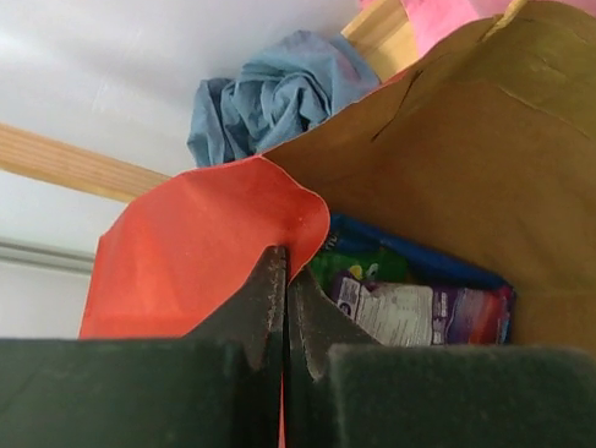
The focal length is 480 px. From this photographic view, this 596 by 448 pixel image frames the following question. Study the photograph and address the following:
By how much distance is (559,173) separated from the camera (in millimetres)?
268

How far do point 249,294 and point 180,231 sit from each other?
2.01 inches

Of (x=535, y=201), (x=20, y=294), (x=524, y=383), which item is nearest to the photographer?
(x=524, y=383)

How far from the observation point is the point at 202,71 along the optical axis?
625 millimetres

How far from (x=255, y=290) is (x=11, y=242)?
0.82 m

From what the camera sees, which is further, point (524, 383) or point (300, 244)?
point (300, 244)

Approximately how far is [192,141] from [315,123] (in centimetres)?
16.0

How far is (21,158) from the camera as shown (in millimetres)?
459

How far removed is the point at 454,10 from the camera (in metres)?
0.50

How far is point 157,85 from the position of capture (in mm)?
624

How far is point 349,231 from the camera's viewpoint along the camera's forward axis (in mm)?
338

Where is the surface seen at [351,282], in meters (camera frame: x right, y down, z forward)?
(0.036, 0.039, 0.328)

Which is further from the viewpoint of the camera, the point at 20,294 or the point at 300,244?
the point at 20,294

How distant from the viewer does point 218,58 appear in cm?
61.6

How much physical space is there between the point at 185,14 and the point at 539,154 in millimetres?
451

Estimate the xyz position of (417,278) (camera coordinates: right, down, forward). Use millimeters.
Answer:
(90, 41, 364)

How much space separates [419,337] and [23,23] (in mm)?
526

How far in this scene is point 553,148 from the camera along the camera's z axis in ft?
0.84

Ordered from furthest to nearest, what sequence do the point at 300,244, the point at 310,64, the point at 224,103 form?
the point at 224,103, the point at 310,64, the point at 300,244

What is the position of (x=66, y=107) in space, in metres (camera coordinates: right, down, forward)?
(-0.304, -0.154, 0.612)

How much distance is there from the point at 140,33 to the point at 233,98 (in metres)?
0.14

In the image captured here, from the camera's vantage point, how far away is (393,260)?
35.6 cm

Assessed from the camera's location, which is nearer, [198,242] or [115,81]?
[198,242]
